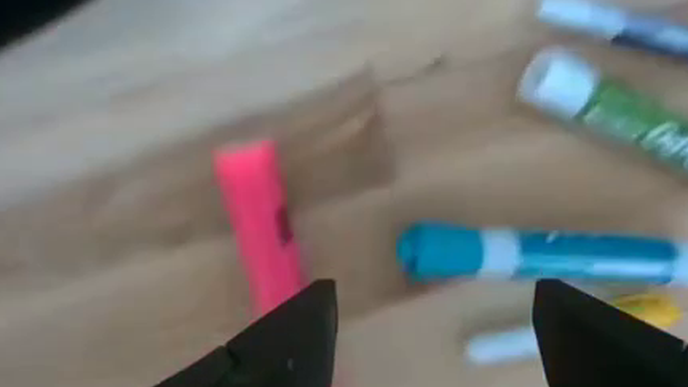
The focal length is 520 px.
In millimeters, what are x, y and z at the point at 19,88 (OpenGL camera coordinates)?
(-98, 32, -167)

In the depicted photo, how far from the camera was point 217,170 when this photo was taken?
0.18 metres

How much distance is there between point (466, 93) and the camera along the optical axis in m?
0.18

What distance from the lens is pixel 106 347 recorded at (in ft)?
0.59

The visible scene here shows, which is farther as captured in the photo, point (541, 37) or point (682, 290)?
point (682, 290)

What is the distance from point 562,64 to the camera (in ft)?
0.56

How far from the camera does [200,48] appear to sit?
0.17 metres

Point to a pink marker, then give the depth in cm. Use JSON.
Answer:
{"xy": [264, 245], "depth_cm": 17.4}

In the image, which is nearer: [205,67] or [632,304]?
[205,67]

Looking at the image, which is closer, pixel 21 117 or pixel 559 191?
pixel 21 117

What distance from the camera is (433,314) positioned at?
19.2cm

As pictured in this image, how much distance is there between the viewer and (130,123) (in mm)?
172

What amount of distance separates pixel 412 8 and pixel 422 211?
7.0 cm

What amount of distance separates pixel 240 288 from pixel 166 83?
0.07 meters

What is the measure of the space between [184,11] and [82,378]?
0.13 meters

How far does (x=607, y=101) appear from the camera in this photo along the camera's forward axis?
17.1 centimetres

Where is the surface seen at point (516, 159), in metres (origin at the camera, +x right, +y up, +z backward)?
(0.064, 0.013, -0.187)

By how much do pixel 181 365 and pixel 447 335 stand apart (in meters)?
0.10

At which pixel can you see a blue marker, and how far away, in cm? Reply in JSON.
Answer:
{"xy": [549, 258], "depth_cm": 17.9}
